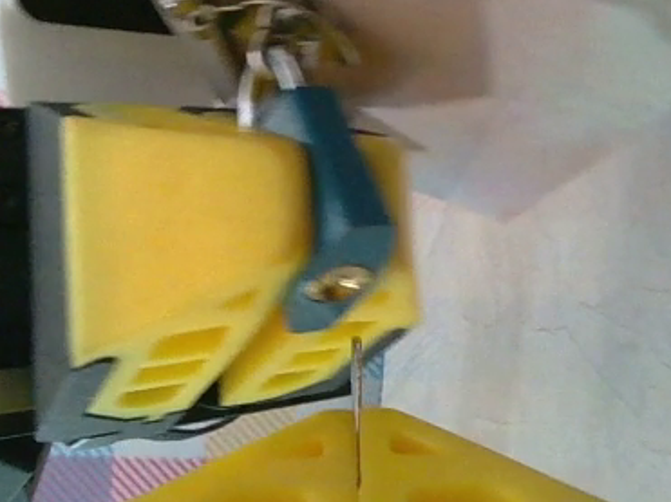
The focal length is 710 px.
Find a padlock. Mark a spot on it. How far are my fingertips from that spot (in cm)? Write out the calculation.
Where the fingertips would meet: pixel (357, 447), depth ~ 9.3 cm
Padlock: pixel (357, 235), depth ~ 8.4 cm
Forward = object depth - fingertip depth = 8.4 - 9.3 = -0.9 cm
Right of the fingertips ~ 0.0 cm
Down from the fingertips ~ -2.8 cm
Distance = sqrt(forward**2 + right**2 + down**2) = sqrt((-0.9)**2 + 0.0**2 + (-2.8)**2) = 2.9 cm
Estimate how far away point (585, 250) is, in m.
0.28
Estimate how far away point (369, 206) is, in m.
0.09
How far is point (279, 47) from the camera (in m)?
0.10
